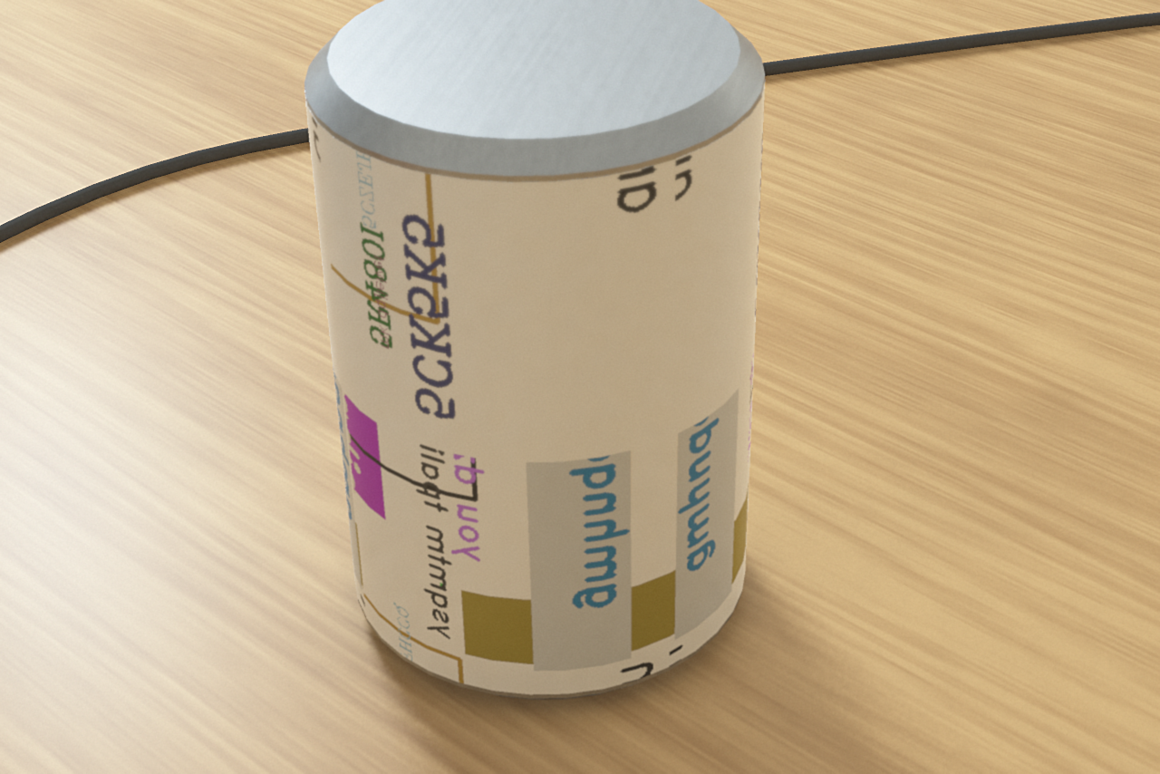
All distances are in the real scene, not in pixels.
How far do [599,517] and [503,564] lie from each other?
0.061ft

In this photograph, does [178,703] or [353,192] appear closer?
[353,192]

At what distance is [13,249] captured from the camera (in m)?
0.482

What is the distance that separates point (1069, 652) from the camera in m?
0.351

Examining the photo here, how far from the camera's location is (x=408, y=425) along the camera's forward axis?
31.3 centimetres

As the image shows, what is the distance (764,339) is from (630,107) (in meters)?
0.158

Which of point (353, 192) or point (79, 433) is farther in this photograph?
point (79, 433)

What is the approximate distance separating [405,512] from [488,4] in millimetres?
87

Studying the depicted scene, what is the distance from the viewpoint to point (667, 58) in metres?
0.305

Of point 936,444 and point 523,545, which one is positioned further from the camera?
point 936,444

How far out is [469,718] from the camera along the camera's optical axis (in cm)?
33.9

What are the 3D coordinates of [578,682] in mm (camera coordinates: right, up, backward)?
(0, -51, -335)

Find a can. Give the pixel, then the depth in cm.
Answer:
[542, 329], 29.5 cm

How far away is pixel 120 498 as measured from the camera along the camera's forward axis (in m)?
0.395

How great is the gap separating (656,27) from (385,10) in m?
0.046

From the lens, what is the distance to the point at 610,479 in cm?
31.3

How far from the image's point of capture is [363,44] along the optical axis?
0.311 meters

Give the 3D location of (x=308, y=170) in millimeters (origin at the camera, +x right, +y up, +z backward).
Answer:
(-72, 58, -516)
